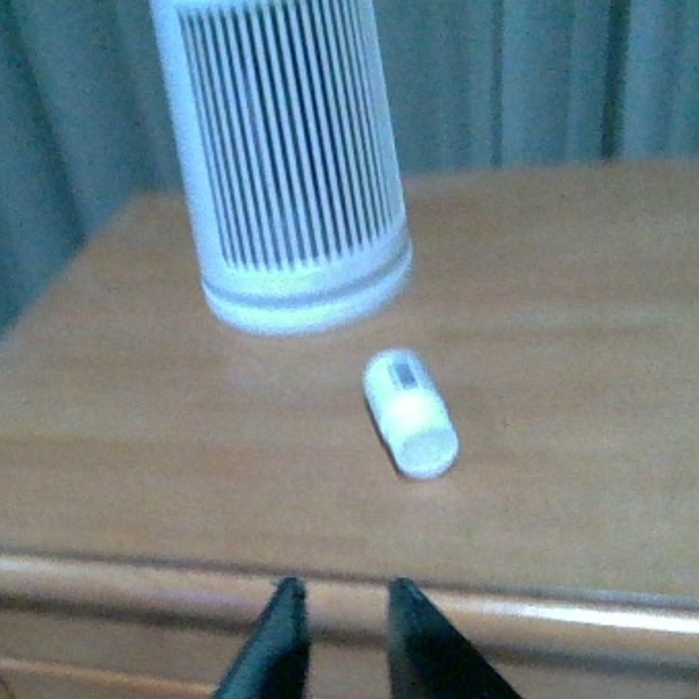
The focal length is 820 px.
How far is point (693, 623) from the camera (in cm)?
29.2
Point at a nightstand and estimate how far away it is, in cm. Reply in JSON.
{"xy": [642, 395], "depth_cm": 39.7}
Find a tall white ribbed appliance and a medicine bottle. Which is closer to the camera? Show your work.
Tall white ribbed appliance: pixel (276, 128), depth ≈ 43.6 cm
Medicine bottle: pixel (410, 414), depth ≈ 36.4 cm
Comparison: 36.4 < 43.6
Closer: medicine bottle
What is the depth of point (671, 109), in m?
0.70
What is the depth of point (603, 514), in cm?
34.1
